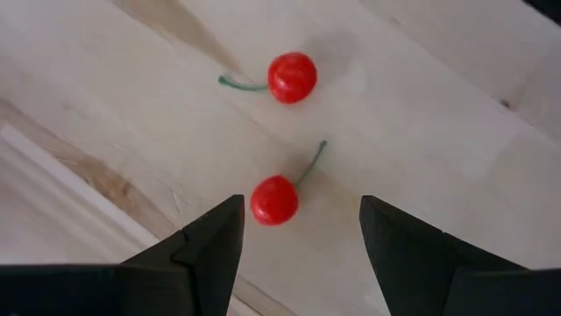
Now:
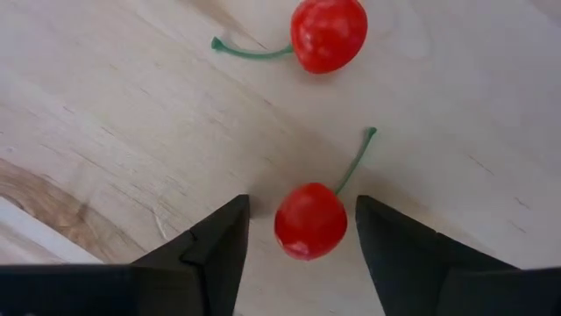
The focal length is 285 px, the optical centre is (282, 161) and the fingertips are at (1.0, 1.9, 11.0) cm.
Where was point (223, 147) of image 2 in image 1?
[222, 150]
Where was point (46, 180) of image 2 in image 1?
[104, 165]
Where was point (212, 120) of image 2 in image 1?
[216, 130]
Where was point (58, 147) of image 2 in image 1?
[113, 144]
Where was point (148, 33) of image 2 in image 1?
[177, 70]
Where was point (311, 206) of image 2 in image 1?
[274, 190]
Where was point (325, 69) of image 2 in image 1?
[290, 101]
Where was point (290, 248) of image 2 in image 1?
[260, 217]
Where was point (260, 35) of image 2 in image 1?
[251, 74]
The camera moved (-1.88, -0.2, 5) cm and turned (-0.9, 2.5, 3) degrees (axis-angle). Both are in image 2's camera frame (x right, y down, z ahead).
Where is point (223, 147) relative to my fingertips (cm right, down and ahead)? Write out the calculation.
Match in image 1: (222, 150)
Lens distortion: small
With the camera's turn undone = (222, 150) rotated by (0.9, -2.5, -3) degrees = (208, 149)
Shift in x = 208 - 223 = -15 px
Pixels from centre = 208 - 282 = -74 px
Depth = (focal length * move right - pixels from centre * move ahead) / shift = (285 * (-1.88) - (-74) * 5) / (-15) = (-535.8 - (-370)) / (-15) = -165.8 / (-15) = 11.1 cm
Right of the camera = (x - centre x) * depth / focal length = (223 - 282) * 11.1 / 285 = -2.3 cm
Down from the camera = (y - centre y) * depth / focal length = (147 - 161) * 11.1 / 285 = -0.5 cm
From the fingertips = (right, down, depth) - fingertips = (-2.3, -0.5, 11.1) - (1.0, 1.9, 11.0) = (-3.3, -2.4, 0.1) cm
If I closed now, would that point be between the fingertips? no
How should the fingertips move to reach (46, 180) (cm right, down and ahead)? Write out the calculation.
Match in image 1: (104, 165)
Lens distortion: small
With the camera's turn undone = (104, 165) rotated by (0.9, -2.5, -3) degrees = (87, 170)
Shift in x = 87 - 46 = 41 px
Pixels from centre = 87 - 282 = -195 px
Depth = (focal length * move right - pixels from centre * move ahead) / shift = (285 * (-1.88) - (-195) * 5) / 41 = (-535.8 - (-975)) / 41 = 439.2 / 41 = 10.7 cm
Right of the camera = (x - centre x) * depth / focal length = (46 - 282) * 10.7 / 285 = -8.9 cm
Down from the camera = (y - centre y) * depth / focal length = (180 - 161) * 10.7 / 285 = 0.7 cm
From the fingertips = (right, down, depth) - fingertips = (-8.9, 0.7, 10.7) - (1.0, 1.9, 11.0) = (-9.9, -1.2, -0.3) cm
If I closed now, would that point be between the fingertips? no
